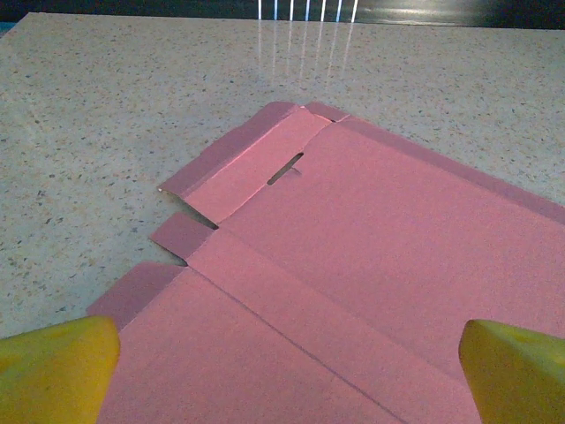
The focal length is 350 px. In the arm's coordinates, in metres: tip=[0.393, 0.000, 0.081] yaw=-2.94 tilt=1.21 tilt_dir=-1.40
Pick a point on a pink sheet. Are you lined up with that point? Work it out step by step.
Pink sheet: pixel (357, 262)
Going straight down, the gripper lands at: (276, 402)
Error right in the image: about 0.044 m
Error up in the image: about 0.071 m
Image right, in the arm's axes = (cos(yaw), sin(yaw)) = (cos(-2.94), sin(-2.94)) = (-0.980, -0.200)
Image up, in the arm's axes = (-sin(yaw), cos(yaw)) = (0.200, -0.980)
Move = error right * image right + error up * image up = 0.044 * (-0.980, -0.200) + 0.071 * (0.200, -0.980) = (-0.029, -0.078) m
Goal = tip + move = (0.393, 0.000) + (-0.029, -0.078) = (0.364, -0.078) m
Distance to move = sqrt((-0.029)^2 + (-0.078)^2) = 0.083 m
Lined up (within 0.02 m)? 0.083 >= 0.02, so no
